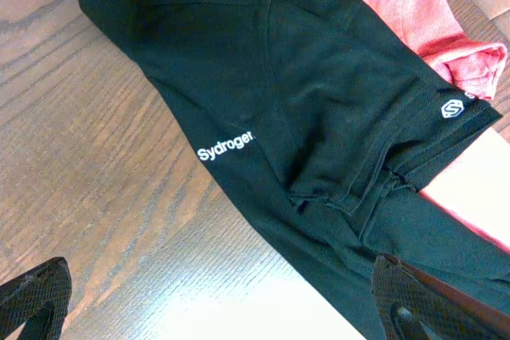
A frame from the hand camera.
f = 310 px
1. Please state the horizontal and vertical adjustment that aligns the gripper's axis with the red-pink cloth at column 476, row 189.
right 10.1 inches, down 2.9 inches
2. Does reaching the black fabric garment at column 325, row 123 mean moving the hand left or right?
right
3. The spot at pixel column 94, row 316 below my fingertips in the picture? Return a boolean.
true
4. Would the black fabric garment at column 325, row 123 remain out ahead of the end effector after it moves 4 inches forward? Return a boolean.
true
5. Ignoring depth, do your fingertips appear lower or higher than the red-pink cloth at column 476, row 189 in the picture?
lower
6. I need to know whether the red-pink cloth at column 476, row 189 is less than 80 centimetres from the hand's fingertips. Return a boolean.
true
